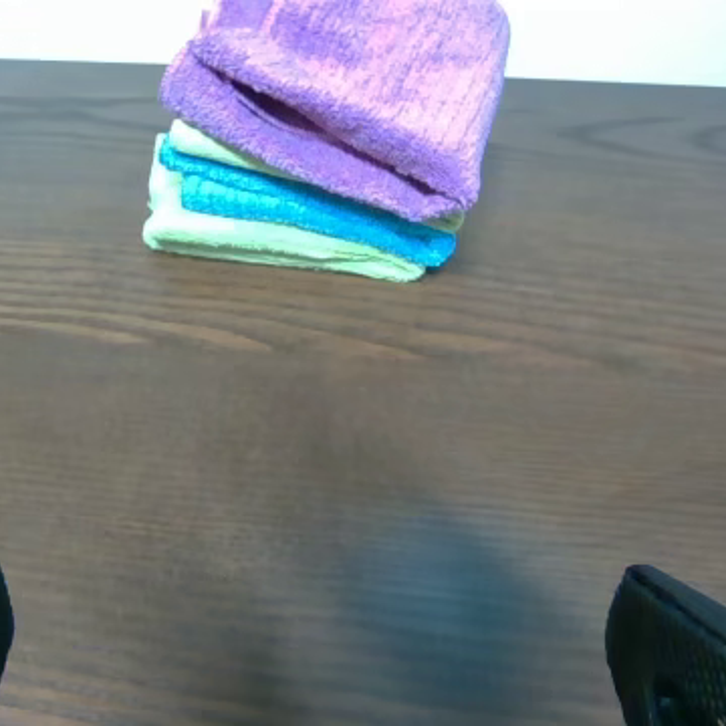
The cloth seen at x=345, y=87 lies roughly 26.8 centimetres from the fingertips.
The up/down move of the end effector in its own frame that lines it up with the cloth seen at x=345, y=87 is 5.4 centimetres up.
